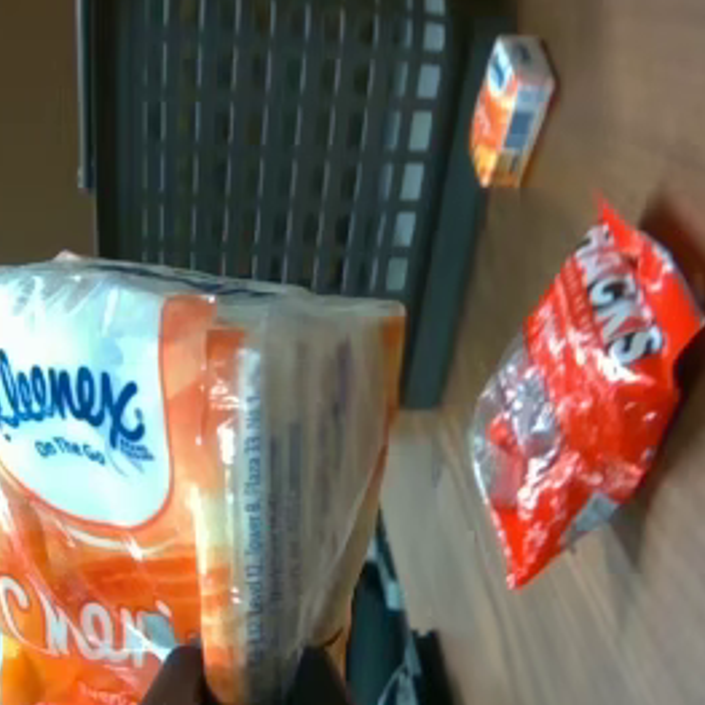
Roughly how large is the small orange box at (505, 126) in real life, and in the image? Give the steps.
Real size ~ 8.7 cm
Opposite edges: (488, 186), (532, 37)
Apparent size = sqrt((532 - 488)**2 + (186 - 37)**2) = 155 px
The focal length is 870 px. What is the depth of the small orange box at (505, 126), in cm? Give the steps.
Distance = focal length * real size / apparent size = 870 * 8.7 / 155 = 48.8 cm
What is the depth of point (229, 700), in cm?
8.3
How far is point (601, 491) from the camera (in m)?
0.36
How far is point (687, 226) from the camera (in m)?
0.34
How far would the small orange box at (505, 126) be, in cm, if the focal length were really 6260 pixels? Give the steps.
Distance = focal length * real size / apparent size = 6260 * 8.7 / 155 = 351.4 cm
